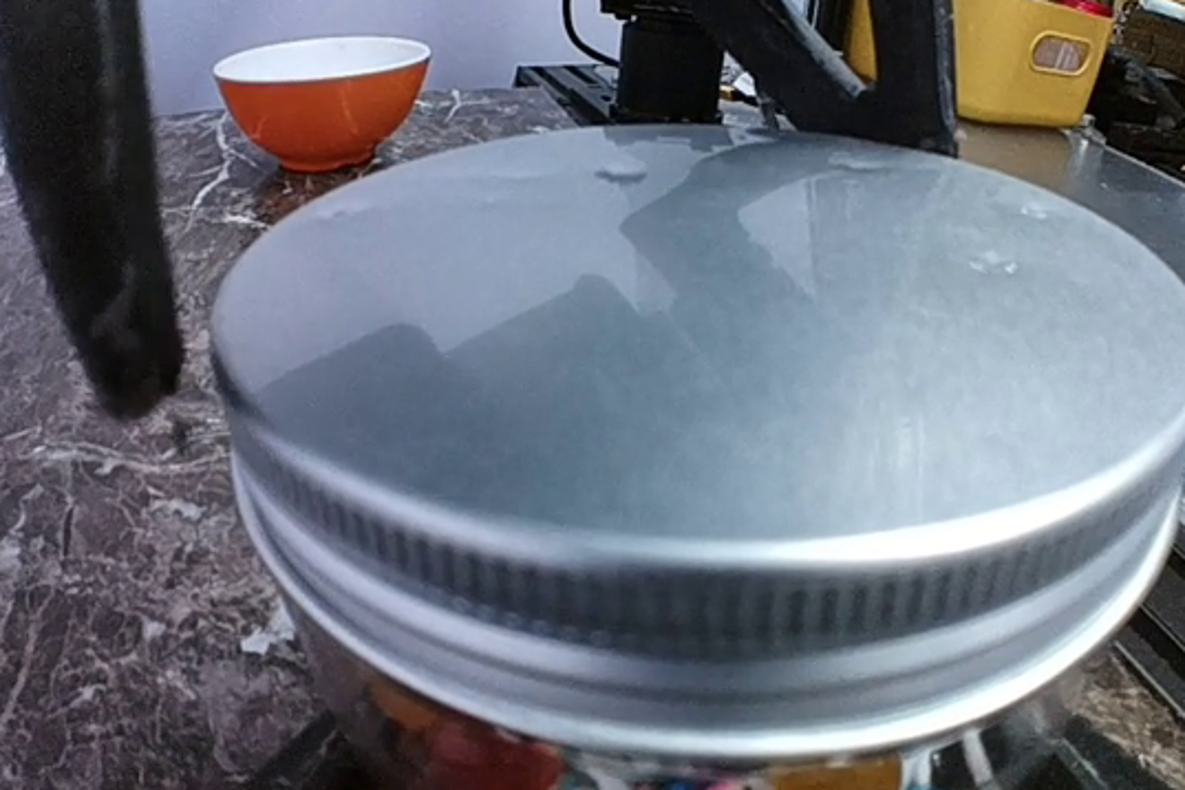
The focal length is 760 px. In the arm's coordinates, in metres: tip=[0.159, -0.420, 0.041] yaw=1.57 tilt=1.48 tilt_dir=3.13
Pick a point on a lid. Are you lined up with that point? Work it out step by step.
Lid: pixel (685, 442)
Spot straight below the gripper: (692, 725)
Gap right in the picture ≈ -0.008 m
Gap up in the picture ≈ -0.023 m (as if seen from straight overhead; perspective puts the point's pixel above the landing spot)
Picture right, in the arm's axes = (cos(yaw), sin(yaw)) = (cos(1.57), sin(1.57)) = (0.001, 1.000)
Picture up, in the arm's axes = (-sin(yaw), cos(yaw)) = (-1.000, 0.001)
Move = gap right × picture right + gap up × picture up = -0.008 × (0.001, 1.000) + (-0.023) × (-1.000, 0.001) = (0.023, -0.008) m
New position = tip + move = (0.159, -0.420) + (0.023, -0.008) = (0.182, -0.428) m
Distance to move = √(0.023² + (-0.008)²) = 0.024 m
Lined up (within 0.02 m)? 0.024 ≥ 0.02, so no
